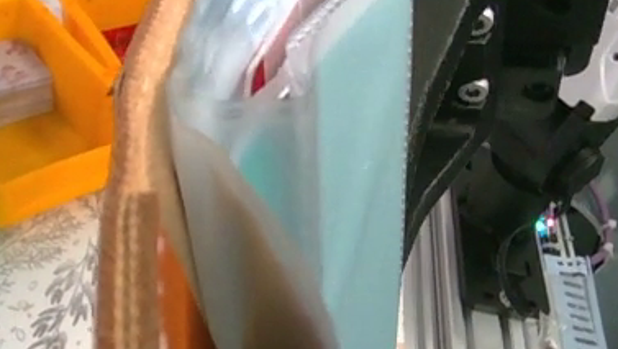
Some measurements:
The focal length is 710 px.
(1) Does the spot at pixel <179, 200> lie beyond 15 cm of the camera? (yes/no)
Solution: No
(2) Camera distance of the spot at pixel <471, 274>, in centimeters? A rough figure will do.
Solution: 57 cm
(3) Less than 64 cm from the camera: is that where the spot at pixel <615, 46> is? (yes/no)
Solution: Yes
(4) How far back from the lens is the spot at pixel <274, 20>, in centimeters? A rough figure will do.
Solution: 8 cm
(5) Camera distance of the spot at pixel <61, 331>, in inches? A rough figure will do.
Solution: 18 in
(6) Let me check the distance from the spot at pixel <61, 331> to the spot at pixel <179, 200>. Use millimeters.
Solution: 435 mm
